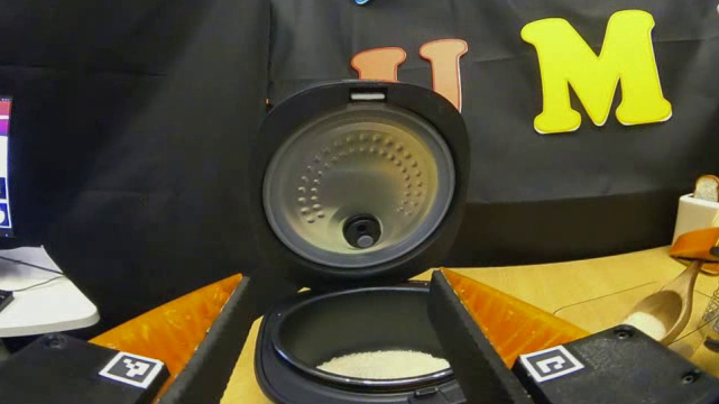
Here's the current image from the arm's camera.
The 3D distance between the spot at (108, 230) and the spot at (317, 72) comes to 0.790m.
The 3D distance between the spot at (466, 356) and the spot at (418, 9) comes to 0.953m.
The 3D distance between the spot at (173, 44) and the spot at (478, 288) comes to 0.998m.
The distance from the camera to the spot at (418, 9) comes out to 0.808m.
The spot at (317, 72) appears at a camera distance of 0.968m.
